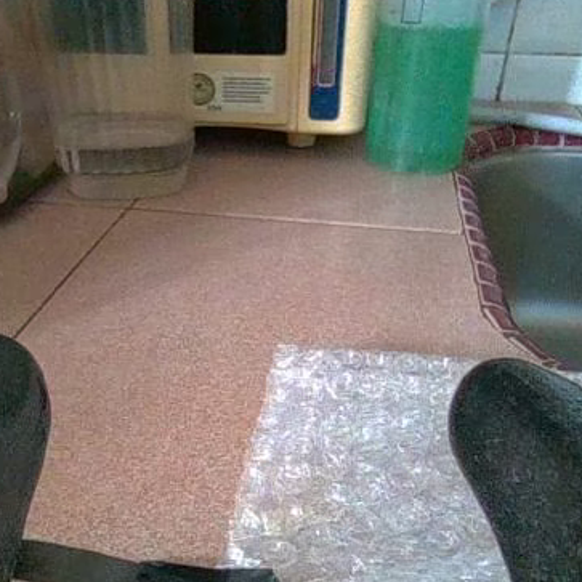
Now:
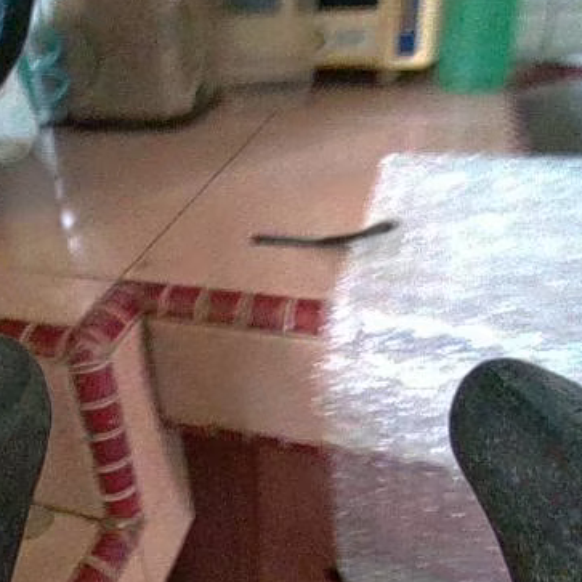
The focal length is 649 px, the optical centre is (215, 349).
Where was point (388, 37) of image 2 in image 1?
[299, 90]
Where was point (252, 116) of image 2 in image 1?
[102, 204]
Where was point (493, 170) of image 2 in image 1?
hidden
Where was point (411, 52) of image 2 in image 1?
[331, 111]
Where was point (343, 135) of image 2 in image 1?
[228, 253]
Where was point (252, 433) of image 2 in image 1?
out of view
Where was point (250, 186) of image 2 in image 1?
[55, 377]
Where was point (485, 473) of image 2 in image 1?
on the gripper
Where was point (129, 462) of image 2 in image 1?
out of view
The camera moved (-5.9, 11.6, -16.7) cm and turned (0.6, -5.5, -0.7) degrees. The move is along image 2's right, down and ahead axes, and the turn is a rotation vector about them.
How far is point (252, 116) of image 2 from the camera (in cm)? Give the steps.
Match in image 1: (102, 204)
Lens distortion: small
With the camera's turn undone = (102, 204) rotated by (-0.6, 5.5, 0.7) degrees = (167, 212)
Shift in y = 212 - 116 = 96 px
Pixels from centre = 212 - 349 = -137 px
Depth = (focal length × move down - pixels from centre × move ahead) / shift = (649 × 11.6 - (-137) × (-16.7)) / 96 = (7528.4 - 2287.9) / 96 = 5240.5 / 96 = 54.6 cm
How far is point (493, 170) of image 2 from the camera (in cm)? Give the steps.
Match in image 1: hidden, so can't triangulate
Estimated depth ≈ 35.7 cm
